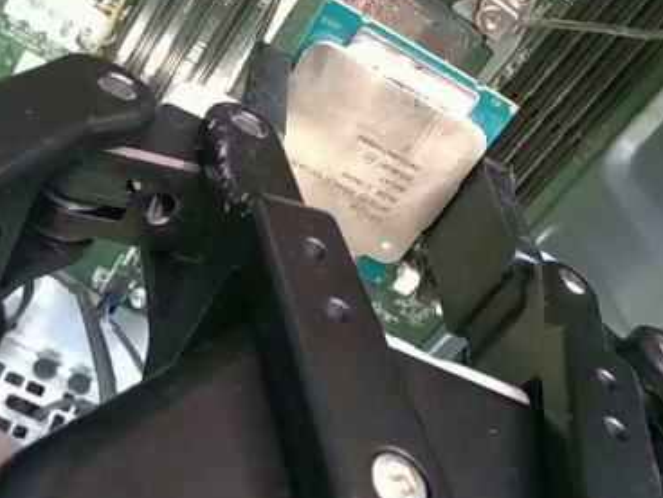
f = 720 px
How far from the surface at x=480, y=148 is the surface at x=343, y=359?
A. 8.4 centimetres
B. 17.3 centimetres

A

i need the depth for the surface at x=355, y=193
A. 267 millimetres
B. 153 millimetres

B

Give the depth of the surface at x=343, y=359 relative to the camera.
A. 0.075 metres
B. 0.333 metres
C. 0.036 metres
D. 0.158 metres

A

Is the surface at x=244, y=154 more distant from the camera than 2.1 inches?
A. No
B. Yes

B

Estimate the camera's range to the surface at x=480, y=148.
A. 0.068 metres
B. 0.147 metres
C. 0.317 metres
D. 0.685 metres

B

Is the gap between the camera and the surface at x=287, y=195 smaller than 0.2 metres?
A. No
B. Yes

B

